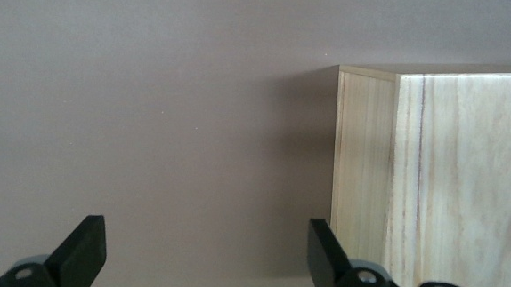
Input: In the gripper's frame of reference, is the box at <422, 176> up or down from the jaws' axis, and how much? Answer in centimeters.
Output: You'd move 4 cm down.
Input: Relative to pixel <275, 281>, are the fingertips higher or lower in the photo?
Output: In the photo, the fingertips appear higher than pixel <275, 281>.
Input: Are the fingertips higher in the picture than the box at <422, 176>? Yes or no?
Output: No.
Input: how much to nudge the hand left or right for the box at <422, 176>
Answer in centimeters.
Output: 24 cm to the right, roughly.
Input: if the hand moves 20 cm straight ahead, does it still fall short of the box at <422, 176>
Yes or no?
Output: Yes.
